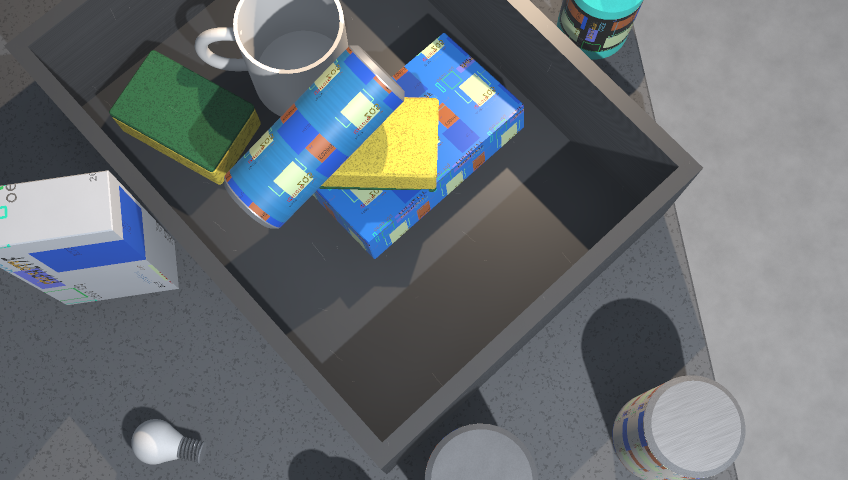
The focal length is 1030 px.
the can at (313, 138) distance to camera (cm) = 69.0
real distance the bulb at (164, 444) to the mug at (280, 46) (cm) = 33.4
depth of the sponge at (185, 116) (cm) = 80.1
the mug at (280, 46) distance from viewpoint (cm) = 85.4
sensor-to-spot at (9, 322) distance (cm) = 80.3
